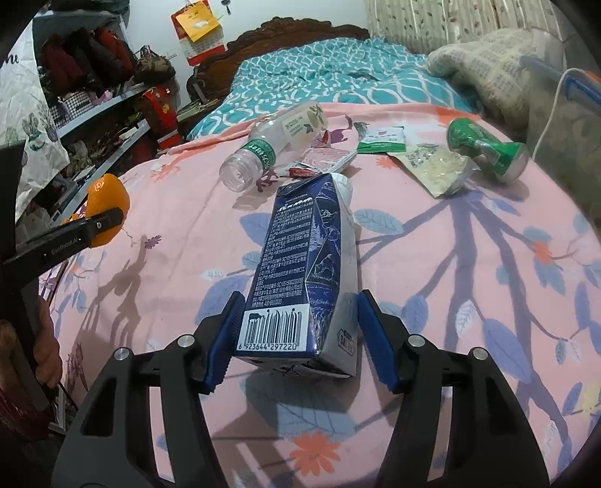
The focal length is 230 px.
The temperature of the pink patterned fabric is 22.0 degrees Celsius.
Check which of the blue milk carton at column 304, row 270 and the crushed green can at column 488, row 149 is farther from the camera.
crushed green can
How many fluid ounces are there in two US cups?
There are 16 US fluid ounces in two US cups.
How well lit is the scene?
It is brightly lit.
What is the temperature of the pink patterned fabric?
22.0 degrees Celsius
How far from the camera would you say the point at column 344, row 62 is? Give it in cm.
124.3
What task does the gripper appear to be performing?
The gripper appears to be picking up or handling a piece of litter from a group of discarded packaging.
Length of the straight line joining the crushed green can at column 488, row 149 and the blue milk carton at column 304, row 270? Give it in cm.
22.9
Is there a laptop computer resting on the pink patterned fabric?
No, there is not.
